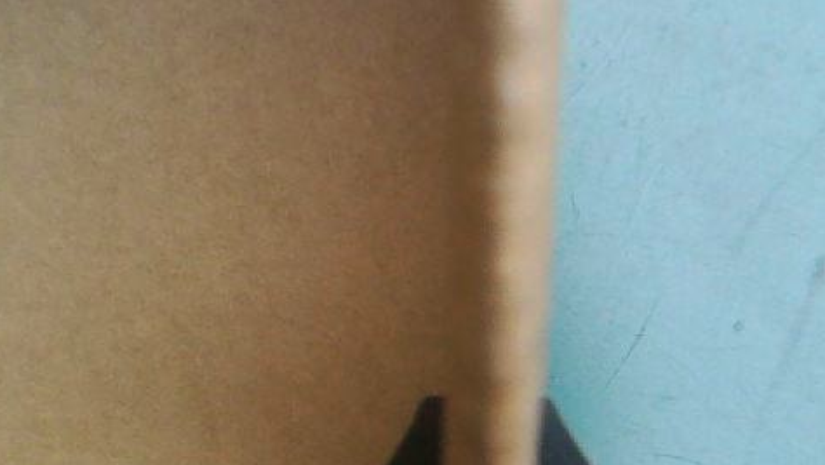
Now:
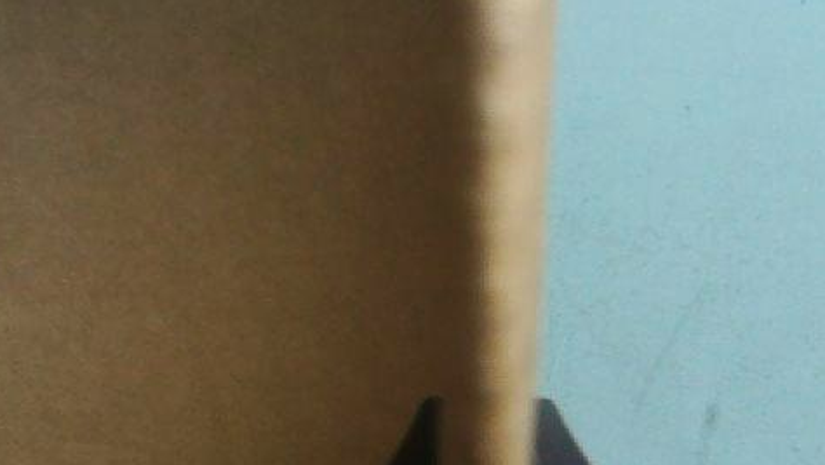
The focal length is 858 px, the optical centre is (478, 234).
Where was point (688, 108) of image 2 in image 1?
out of view
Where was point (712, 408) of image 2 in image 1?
[823, 260]
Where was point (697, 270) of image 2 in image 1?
[824, 98]
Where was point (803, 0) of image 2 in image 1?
out of view
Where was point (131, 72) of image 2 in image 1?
out of view
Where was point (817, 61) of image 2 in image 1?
out of view
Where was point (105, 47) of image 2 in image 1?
out of view
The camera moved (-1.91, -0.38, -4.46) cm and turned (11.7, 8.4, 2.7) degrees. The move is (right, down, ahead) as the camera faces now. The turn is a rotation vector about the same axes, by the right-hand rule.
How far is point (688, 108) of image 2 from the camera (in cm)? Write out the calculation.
In image 1: out of view, so can't triangulate
Estimated depth ≈ 41.6 cm
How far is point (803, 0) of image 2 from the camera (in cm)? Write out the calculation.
In image 1: out of view, so can't triangulate
Estimated depth ≈ 43.7 cm
